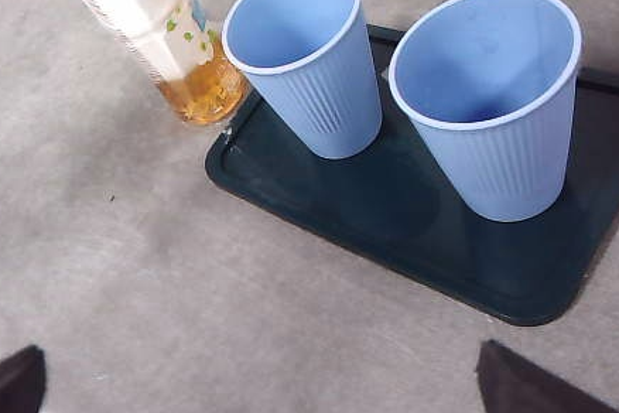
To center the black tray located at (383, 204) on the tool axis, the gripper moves 7.6 cm right and 6.9 cm down.
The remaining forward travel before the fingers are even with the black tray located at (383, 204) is 26.8 cm.
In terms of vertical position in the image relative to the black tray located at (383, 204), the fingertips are further down.
